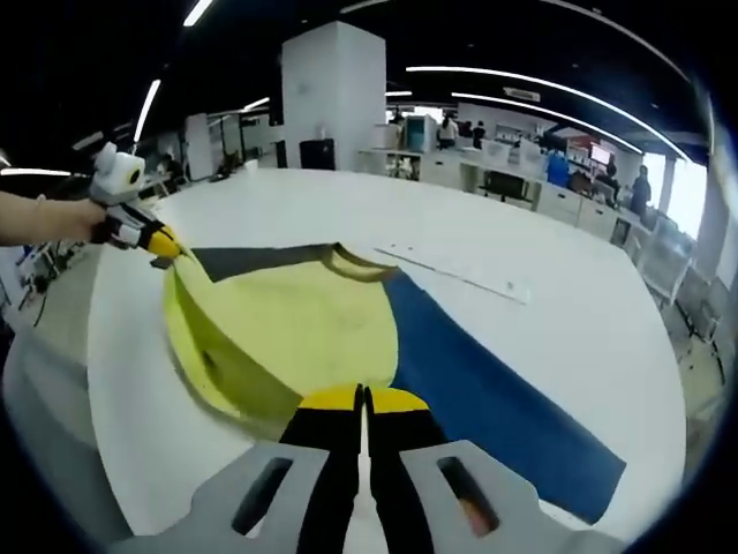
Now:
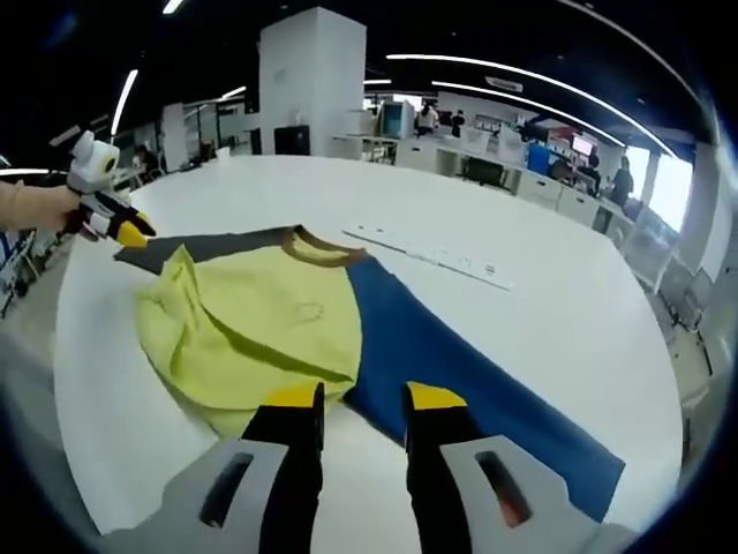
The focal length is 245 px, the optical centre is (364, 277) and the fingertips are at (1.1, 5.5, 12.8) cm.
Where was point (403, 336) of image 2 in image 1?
[434, 346]
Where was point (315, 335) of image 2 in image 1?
[357, 344]
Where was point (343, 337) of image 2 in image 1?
[379, 348]
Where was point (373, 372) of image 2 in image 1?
[409, 382]
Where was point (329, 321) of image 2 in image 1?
[369, 332]
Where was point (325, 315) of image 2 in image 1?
[365, 327]
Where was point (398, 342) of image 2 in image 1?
[430, 351]
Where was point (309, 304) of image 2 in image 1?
[350, 316]
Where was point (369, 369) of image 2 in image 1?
[405, 379]
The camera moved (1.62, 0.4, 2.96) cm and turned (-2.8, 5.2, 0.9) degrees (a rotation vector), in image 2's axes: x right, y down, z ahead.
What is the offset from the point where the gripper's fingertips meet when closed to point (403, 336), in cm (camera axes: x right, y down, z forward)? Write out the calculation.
Match in image 1: (434, 346)
Lens distortion: small
Corrected for the turn = (434, 346) rotated by (2.8, -5.2, -0.9) degrees = (411, 331)
Shift in x = 411 - 403 = 8 px, too small to triangulate
Depth ≈ 23.4 cm
Right of the camera ≈ 3.8 cm
Down from the camera ≈ 5.8 cm
From the fingertips = (right, down, depth) - fingertips = (3.8, 5.8, 23.4) - (1.1, 5.5, 12.8) = (2.7, 0.3, 10.6) cm
Between the fingers? no
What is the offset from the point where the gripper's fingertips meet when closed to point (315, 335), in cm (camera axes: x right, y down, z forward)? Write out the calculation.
Match in image 1: (357, 344)
Lens distortion: too large to triangulate
Depth ≈ 22.0 cm
Right of the camera ≈ -4.6 cm
Down from the camera ≈ 5.3 cm
From the fingertips = (right, down, depth) - fingertips = (-4.6, 5.3, 22.0) - (1.1, 5.5, 12.8) = (-5.7, -0.2, 9.2) cm
Between the fingers? no
